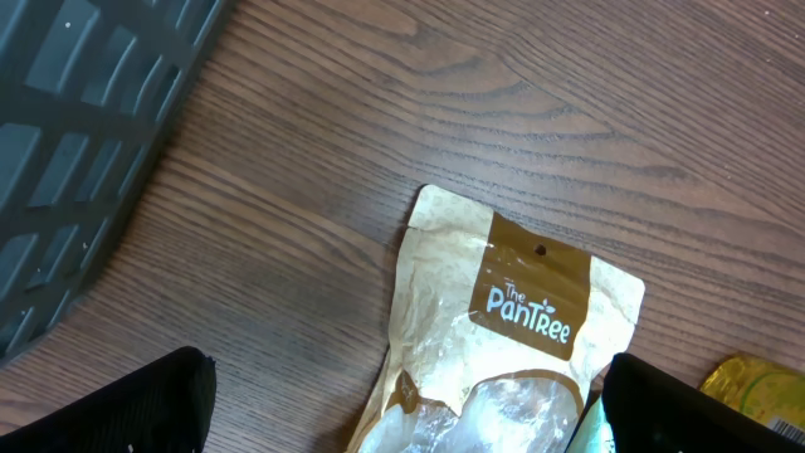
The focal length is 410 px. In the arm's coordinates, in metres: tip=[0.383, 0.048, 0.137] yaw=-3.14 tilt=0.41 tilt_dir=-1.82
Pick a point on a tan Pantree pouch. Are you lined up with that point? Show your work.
Tan Pantree pouch: pixel (516, 308)
Spot straight below the gripper: (375, 271)
Gap right in the image ≈ 0.072 m
Gap up in the image ≈ -0.015 m
Image right, in the arm's axes = (cos(yaw), sin(yaw)) = (cos(-3.14), sin(-3.14)) = (-1.000, -0.002)
Image up, in the arm's axes = (-sin(yaw), cos(yaw)) = (0.002, -1.000)
Move = gap right × image right + gap up × image up = 0.072 × (-1.000, -0.002) + (-0.015) × (0.002, -1.000) = (-0.072, 0.015) m
New position = tip + move = (0.383, 0.048) + (-0.072, 0.015) = (0.311, 0.063) m
Distance to move = √((-0.072)² + 0.015²) = 0.074 m
Lined up (within 0.02 m)? 0.074 ≥ 0.02, so no
